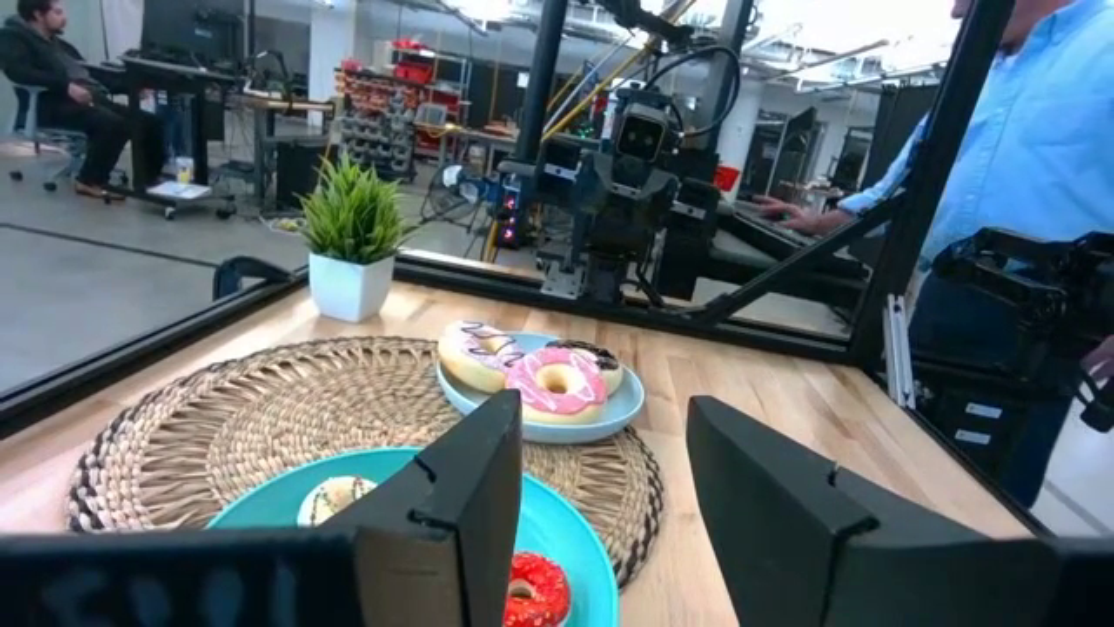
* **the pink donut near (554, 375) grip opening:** 8.1 centimeters
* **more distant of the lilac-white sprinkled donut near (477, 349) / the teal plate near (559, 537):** the lilac-white sprinkled donut
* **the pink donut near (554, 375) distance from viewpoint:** 47.7 centimeters
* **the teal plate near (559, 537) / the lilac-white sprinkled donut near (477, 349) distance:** 23.1 centimeters
